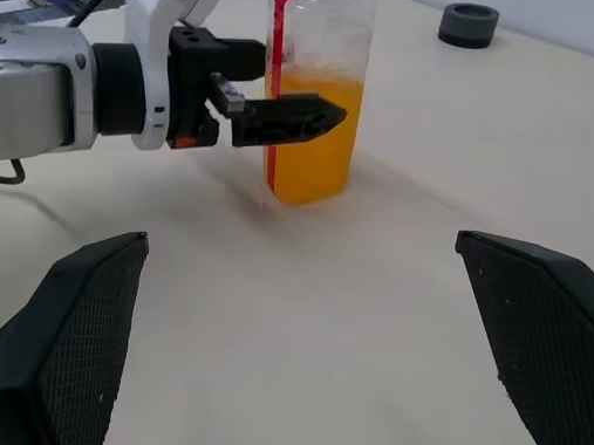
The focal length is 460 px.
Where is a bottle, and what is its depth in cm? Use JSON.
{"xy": [321, 27], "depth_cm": 24.6}
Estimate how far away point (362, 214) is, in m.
0.303
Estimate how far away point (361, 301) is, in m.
0.247
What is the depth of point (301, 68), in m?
0.256
